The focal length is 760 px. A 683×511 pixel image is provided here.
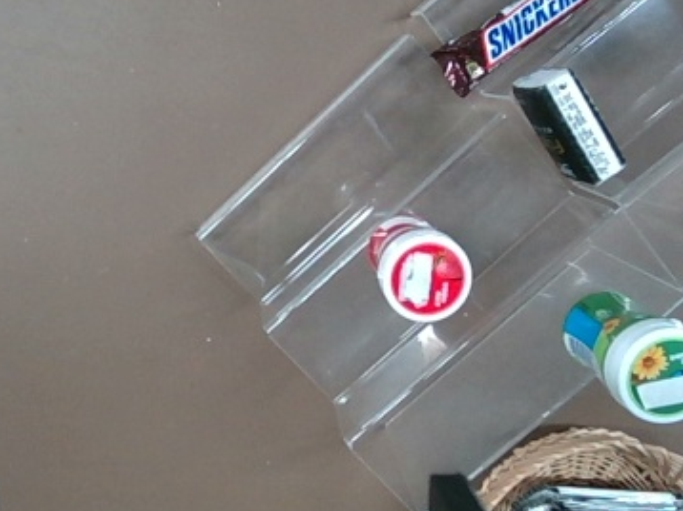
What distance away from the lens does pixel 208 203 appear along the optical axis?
0.60m

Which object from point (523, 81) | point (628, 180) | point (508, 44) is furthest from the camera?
point (628, 180)

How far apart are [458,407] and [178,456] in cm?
25.2

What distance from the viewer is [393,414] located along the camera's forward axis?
539mm

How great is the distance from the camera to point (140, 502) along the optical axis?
0.65m

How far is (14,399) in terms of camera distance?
624mm

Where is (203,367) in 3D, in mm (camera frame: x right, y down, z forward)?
(-116, 94, 631)

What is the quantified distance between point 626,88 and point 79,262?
456 mm

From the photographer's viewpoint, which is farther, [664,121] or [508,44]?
[664,121]

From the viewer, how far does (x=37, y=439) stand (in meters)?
0.63

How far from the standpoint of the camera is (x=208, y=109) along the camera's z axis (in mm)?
587

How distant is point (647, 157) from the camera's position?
0.59m

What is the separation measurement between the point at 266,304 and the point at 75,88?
0.23 m

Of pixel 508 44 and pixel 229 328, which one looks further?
pixel 229 328

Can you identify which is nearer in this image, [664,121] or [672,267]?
[672,267]

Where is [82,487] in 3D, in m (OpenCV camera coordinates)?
(-0.223, 0.200, 0.644)

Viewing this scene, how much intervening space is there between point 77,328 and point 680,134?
0.50m

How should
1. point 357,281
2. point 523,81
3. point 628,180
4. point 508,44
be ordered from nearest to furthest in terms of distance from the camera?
point 523,81, point 508,44, point 628,180, point 357,281

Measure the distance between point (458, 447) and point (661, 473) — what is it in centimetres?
18.7

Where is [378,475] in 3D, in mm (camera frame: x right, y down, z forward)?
(29, 176, 620)

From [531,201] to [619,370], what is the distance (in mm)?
250

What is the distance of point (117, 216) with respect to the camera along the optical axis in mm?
599

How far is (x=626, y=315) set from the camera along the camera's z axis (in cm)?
41.7
